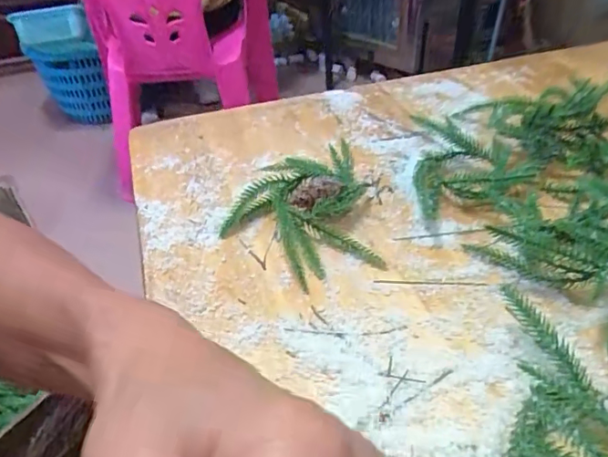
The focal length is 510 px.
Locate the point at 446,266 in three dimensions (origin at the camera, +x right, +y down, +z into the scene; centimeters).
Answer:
(9.7, 2.6, 34.8)

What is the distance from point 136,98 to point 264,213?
1.36 m

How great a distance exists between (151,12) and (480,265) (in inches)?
48.11

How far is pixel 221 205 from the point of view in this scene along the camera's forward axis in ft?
1.36

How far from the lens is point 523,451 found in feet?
0.75

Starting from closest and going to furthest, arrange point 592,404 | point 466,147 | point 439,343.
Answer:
point 592,404 < point 439,343 < point 466,147

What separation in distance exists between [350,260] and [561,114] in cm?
22.0

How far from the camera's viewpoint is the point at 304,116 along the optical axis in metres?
0.52

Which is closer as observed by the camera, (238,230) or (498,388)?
(498,388)

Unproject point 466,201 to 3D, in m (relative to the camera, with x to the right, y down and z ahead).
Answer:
(0.126, -0.021, 0.397)

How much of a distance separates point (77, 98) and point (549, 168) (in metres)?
1.93

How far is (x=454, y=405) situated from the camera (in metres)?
0.27

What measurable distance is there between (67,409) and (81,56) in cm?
149.0

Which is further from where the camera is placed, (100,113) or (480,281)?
(100,113)

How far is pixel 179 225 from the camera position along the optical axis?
15.67 inches

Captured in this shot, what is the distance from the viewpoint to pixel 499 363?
11.34 inches

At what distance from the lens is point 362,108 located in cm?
52.2

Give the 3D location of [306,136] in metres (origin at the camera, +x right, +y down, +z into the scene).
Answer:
(0.003, -0.087, 0.483)

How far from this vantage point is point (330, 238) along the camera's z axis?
371 millimetres

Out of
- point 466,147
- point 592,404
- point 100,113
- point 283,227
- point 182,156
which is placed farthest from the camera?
point 100,113

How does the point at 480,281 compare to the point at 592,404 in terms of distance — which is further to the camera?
the point at 480,281

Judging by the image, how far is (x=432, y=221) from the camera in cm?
38.2

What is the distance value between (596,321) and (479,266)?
7.5 centimetres
